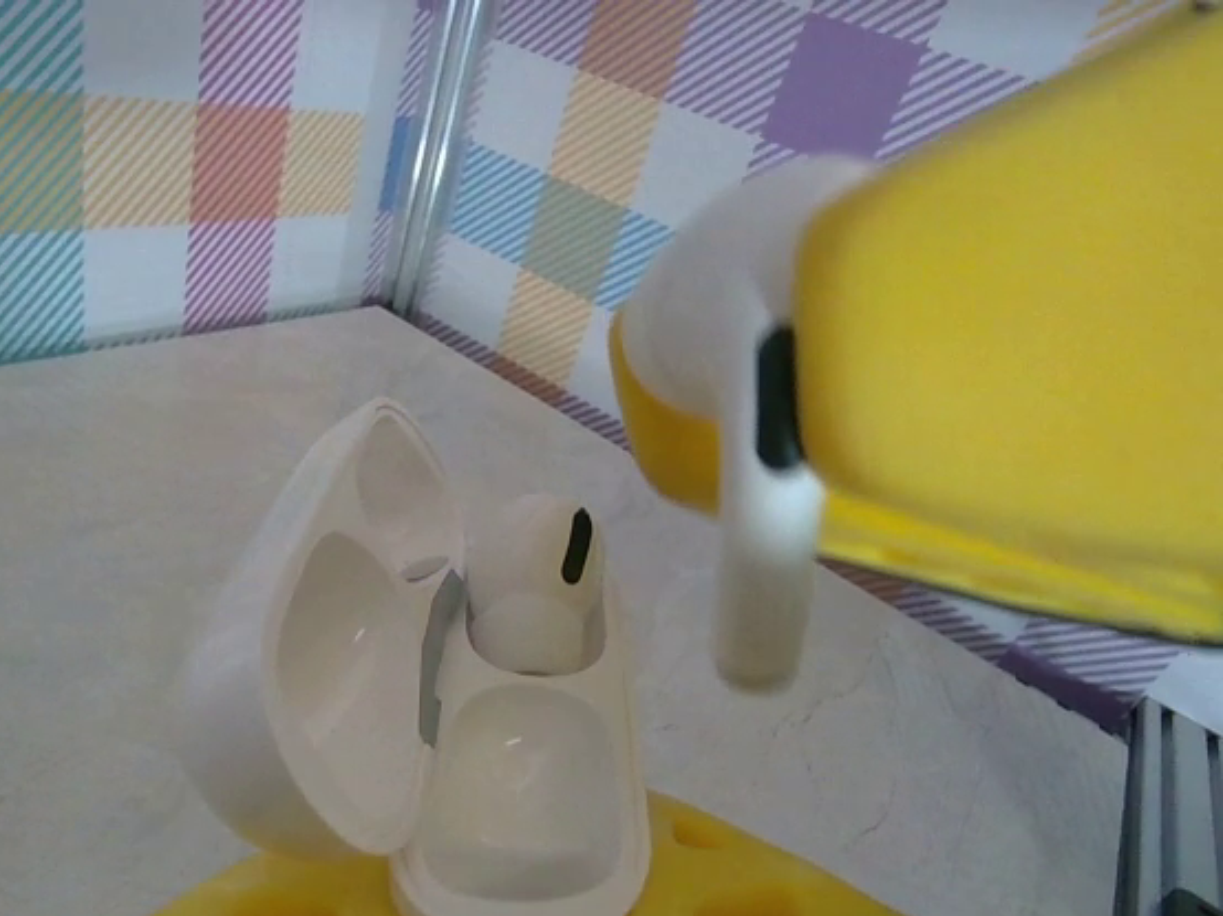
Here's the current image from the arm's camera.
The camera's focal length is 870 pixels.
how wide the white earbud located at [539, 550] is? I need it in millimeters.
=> My estimate is 14 mm.
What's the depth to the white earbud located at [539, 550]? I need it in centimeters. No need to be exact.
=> Depth: 9 cm.
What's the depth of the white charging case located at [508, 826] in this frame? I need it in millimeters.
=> Close to 70 mm.
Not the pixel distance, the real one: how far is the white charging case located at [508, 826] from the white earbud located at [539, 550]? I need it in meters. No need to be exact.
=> About 0.03 m, straight-line.
